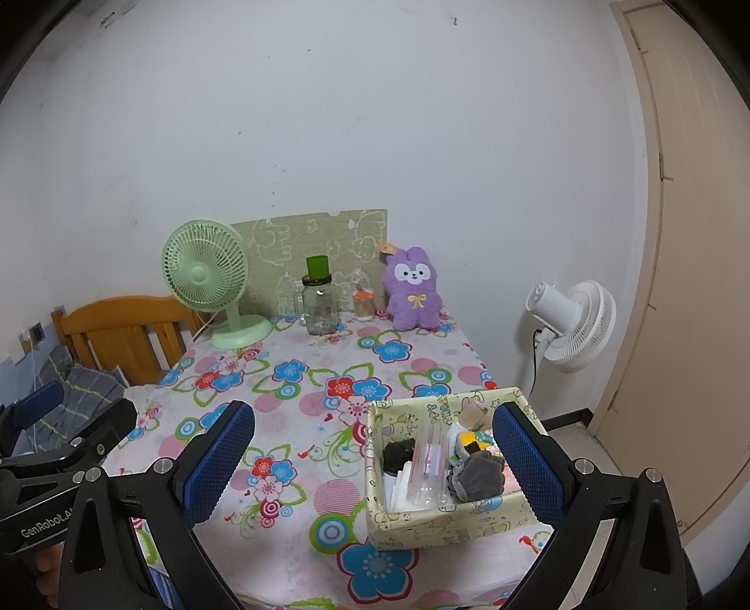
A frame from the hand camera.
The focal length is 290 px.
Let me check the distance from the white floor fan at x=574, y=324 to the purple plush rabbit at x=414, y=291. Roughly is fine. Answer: 474 mm
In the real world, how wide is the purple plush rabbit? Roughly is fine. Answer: 121 mm
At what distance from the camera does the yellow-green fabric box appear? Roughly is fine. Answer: 191 mm
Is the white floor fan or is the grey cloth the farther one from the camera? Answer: The white floor fan
